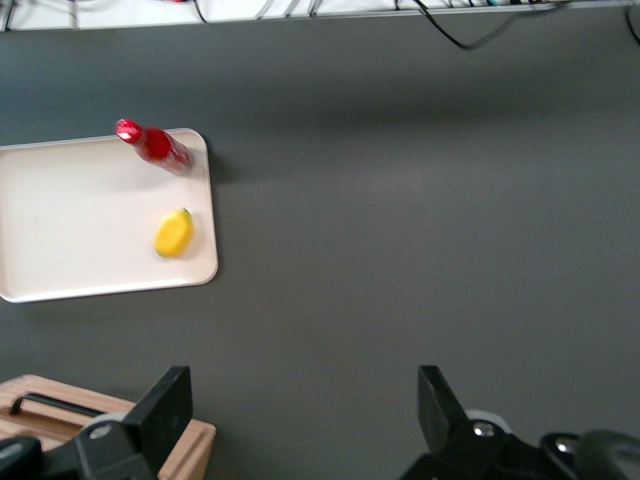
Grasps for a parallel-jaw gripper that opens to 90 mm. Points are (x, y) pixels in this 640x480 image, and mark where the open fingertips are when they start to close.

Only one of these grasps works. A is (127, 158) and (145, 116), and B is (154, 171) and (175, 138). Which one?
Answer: A

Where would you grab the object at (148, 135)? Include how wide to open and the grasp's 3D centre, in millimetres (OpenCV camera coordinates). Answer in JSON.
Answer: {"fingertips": [[133, 156], [155, 125]], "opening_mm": 53, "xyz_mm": [-247, -136, 524]}

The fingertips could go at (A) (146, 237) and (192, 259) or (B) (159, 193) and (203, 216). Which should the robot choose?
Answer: A

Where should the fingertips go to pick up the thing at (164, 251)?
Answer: [[159, 223], [196, 242]]

